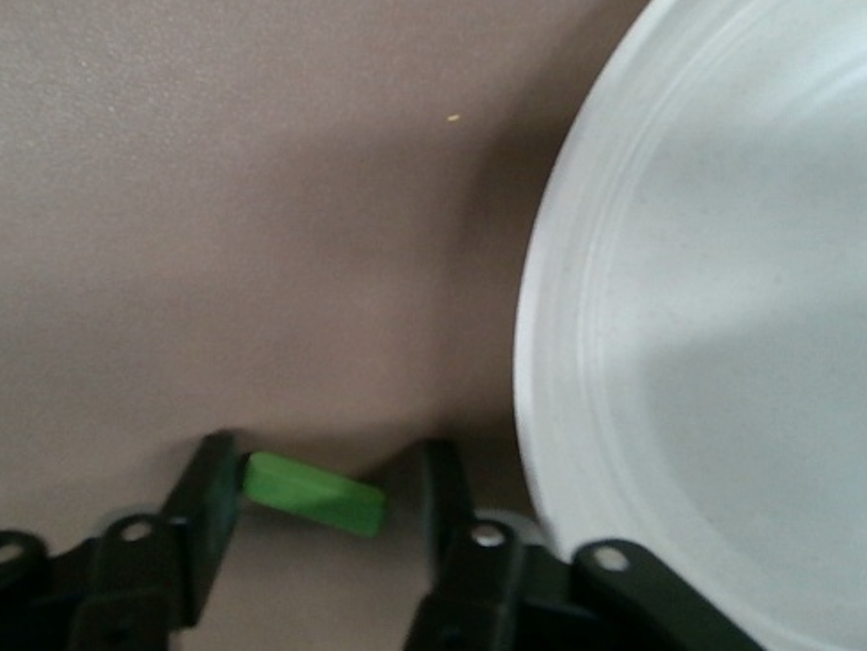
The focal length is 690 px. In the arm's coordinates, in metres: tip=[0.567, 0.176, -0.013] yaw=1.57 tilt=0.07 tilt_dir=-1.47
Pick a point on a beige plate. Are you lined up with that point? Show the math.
Beige plate: pixel (743, 334)
Going straight down, the gripper lands at: (329, 477)
Offset right in the image ≈ 0.088 m
Offset up in the image ≈ 0.039 m
Image right, in the arm's axes = (cos(yaw), sin(yaw)) = (cos(1.57), sin(1.57)) = (0.001, 1.000)
Image up, in the arm's axes = (-sin(yaw), cos(yaw)) = (-1.000, 0.001)
Move = offset right × image right + offset up × image up = 0.088 × (0.001, 1.000) + 0.039 × (-1.000, 0.001) = (-0.039, 0.088) m
New position = tip + move = (0.567, 0.176) + (-0.039, 0.088) = (0.528, 0.264) m
Length of the move = √((-0.039)² + 0.088²) = 0.096 m
Lined up (within 0.02 m)? 0.096 ≥ 0.02, so no
